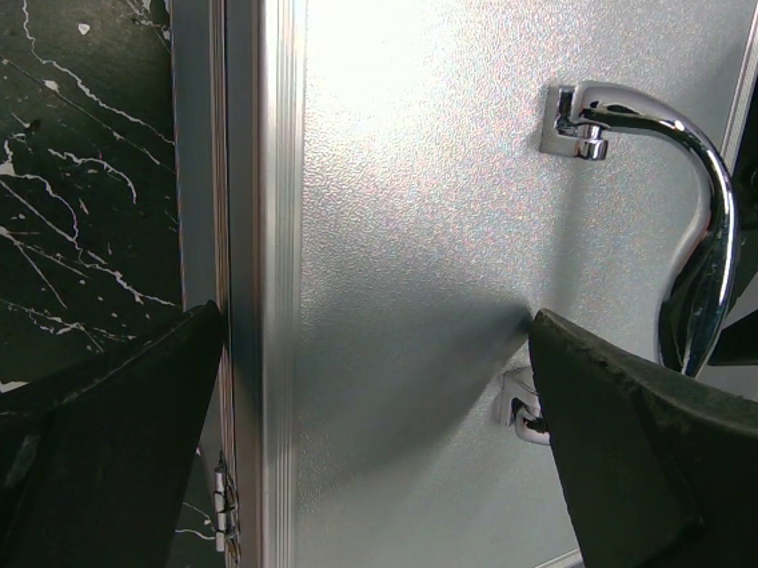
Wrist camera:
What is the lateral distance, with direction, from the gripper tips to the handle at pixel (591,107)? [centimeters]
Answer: right 5.5 cm
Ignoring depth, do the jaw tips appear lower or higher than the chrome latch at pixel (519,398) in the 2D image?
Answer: higher
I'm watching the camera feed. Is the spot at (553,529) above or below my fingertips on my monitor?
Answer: below
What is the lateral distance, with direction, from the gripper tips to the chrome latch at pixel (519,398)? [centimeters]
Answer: right 4.3 cm
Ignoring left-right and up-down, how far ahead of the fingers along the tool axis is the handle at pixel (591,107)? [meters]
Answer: 0.030 m
